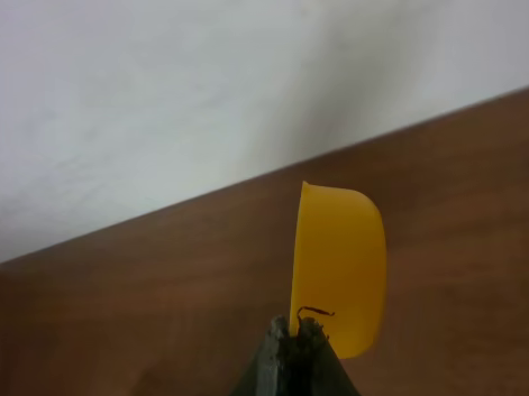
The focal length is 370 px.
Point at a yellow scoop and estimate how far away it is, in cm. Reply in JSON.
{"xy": [339, 256], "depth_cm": 11.2}
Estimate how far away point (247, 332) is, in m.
0.36
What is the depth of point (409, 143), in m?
0.34
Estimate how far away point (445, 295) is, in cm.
27.1
